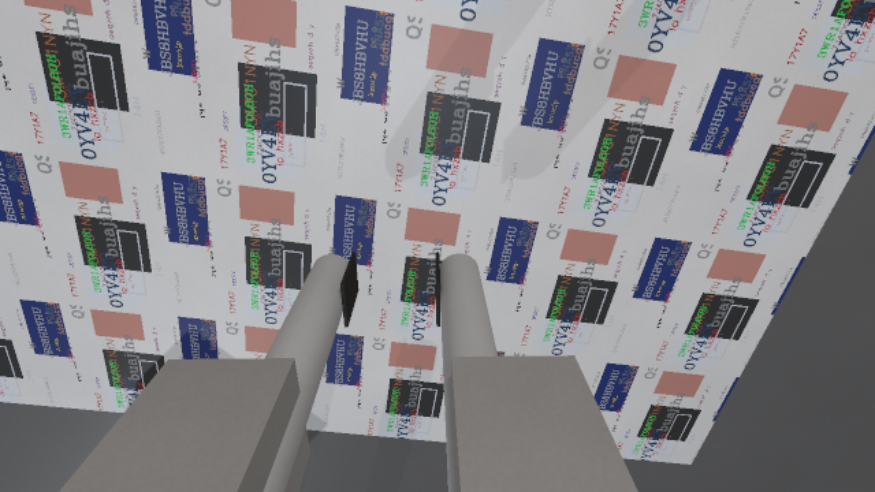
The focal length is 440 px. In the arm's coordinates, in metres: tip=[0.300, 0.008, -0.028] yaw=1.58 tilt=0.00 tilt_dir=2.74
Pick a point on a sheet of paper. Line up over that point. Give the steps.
Sheet of paper: pixel (402, 151)
Going straight down, the gripper lands at: (400, 243)
Offset right in the image ≈ 0.002 m
Offset up in the image ≈ 0.031 m
Image right, in the arm's axes = (cos(yaw), sin(yaw)) = (cos(1.58), sin(1.58)) = (-0.009, 1.000)
Image up, in the arm's axes = (-sin(yaw), cos(yaw)) = (-1.000, -0.009)
Move = offset right × image right + offset up × image up = 0.002 × (-0.009, 1.000) + 0.031 × (-1.000, -0.009) = (-0.031, 0.002) m
Target = tip + move = (0.300, 0.008) + (-0.031, 0.002) = (0.269, 0.010) m
Length of the move = √((-0.031)² + 0.002²) = 0.031 m
Lined up before moving (within 0.02 m)? 0.031 ≥ 0.02, so no
